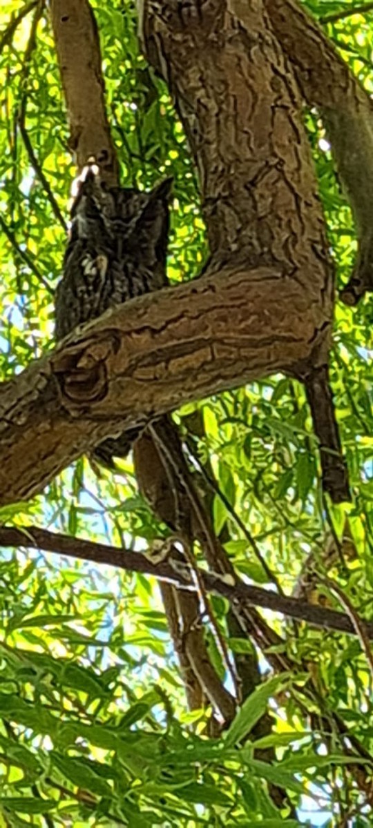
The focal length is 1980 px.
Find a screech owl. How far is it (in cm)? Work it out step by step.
Location: (112, 261)
Opposite edges: (94, 457), (119, 189)
Span in the image = sqrt((119 - 94)**2 + (457 - 189)**2) = 269 px
Physical span ~ 22.9 cm
Distance from the camera = focal length * physical span / span in the image = 1980 * 22.9 / 269 = 168.6 cm
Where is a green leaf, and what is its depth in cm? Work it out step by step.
Location: (253, 709)
Opposite edges: (224, 744), (285, 674)
Span in the image = sqrt((285 - 224)**2 + (744 - 674)**2) = 93 px
Physical span ~ 5.9 cm
Distance from the camera = focal length * physical span / span in the image = 1980 * 5.9 / 93 = 125.6 cm
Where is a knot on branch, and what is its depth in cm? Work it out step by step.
Location: (83, 371)
Opposite edges: (65, 404), (105, 339)
Span in the image = sqrt((105 - 65)**2 + (404 - 339)**2) = 76 px
Physical span ~ 5.3 cm
Distance from the camera = focal length * physical span / span in the image = 1980 * 5.3 / 76 = 138.1 cm
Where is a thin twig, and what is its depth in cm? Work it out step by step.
Location: (235, 518)
Opposite edges: (186, 439), (282, 595)
Span in the image = sqrt((282 - 186)**2 + (595 - 439)**2) = 183 px
Physical span ~ 13.5 cm
Distance from the camera = focal length * physical span / span in the image = 1980 * 13.5 / 183 = 146.1 cm
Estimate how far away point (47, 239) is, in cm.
186.5
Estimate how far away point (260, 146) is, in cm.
149.1
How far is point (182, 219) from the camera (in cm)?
178.7
